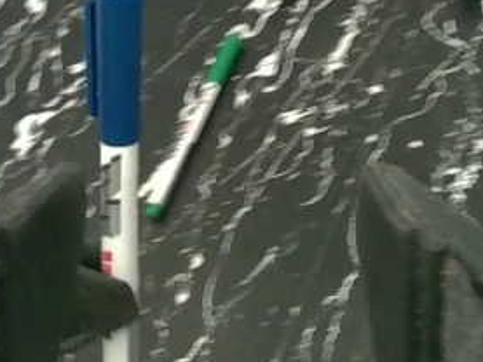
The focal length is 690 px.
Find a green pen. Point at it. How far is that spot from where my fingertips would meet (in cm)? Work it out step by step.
Where the fingertips would meet: at (221, 175), depth ≈ 14.9 cm
Green pen: at (229, 53), depth ≈ 47.9 cm
Forward = object depth - fingertip depth = 47.9 - 14.9 = 33.0 cm
Right of the fingertips ≈ -1.3 cm
Down from the fingertips ≈ -4.9 cm
Distance = √(forward² + right² + down²) = √(33.0² + (-1.3)² + (-4.9)²) = 33.4 cm
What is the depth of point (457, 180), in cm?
38.2
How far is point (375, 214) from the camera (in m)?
0.136
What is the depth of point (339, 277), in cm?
37.2
